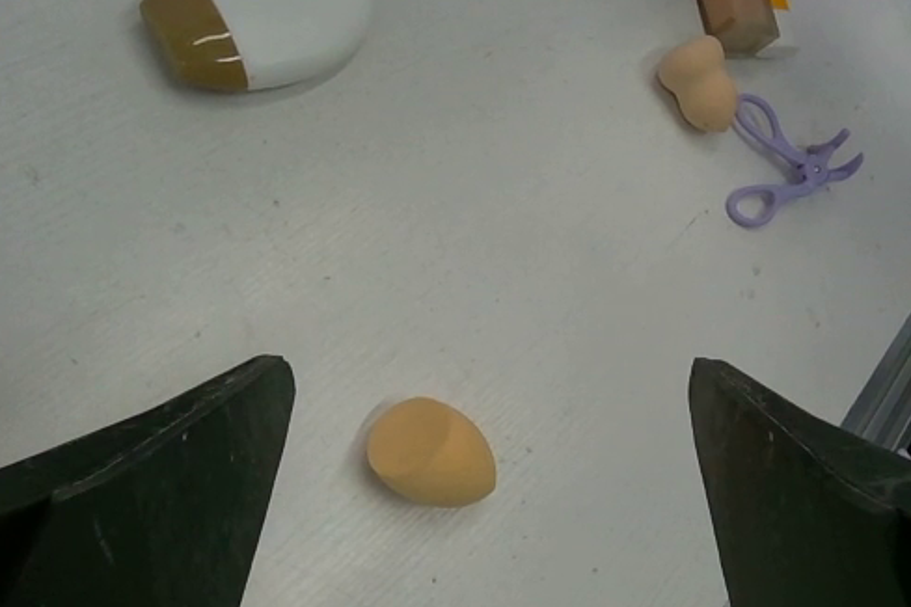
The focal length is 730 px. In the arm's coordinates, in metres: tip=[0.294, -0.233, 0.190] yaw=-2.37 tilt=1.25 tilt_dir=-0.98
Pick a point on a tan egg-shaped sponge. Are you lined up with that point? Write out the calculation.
Tan egg-shaped sponge: at (429, 453)
Where the gripper would land if it went straight down: (300, 451)
Gap right in the picture ≈ 0.042 m
Gap up in the picture ≈ -0.002 m
Picture right, in the arm's axes = (cos(yaw), sin(yaw)) = (cos(-2.37), sin(-2.37)) = (-0.717, -0.697)
Picture up, in the arm's axes = (-sin(yaw), cos(yaw)) = (0.697, -0.717)
Move = gap right * picture right + gap up * picture up = 0.042 * (-0.717, -0.697) + (-0.002) * (0.697, -0.717) = (-0.032, -0.028) m
Goal = tip + move = (0.294, -0.233) + (-0.032, -0.028) = (0.262, -0.261) m
Distance to move = sqrt((-0.032)^2 + (-0.028)^2) = 0.043 m
Lined up (within 0.02 m)? 0.043 >= 0.02, so no
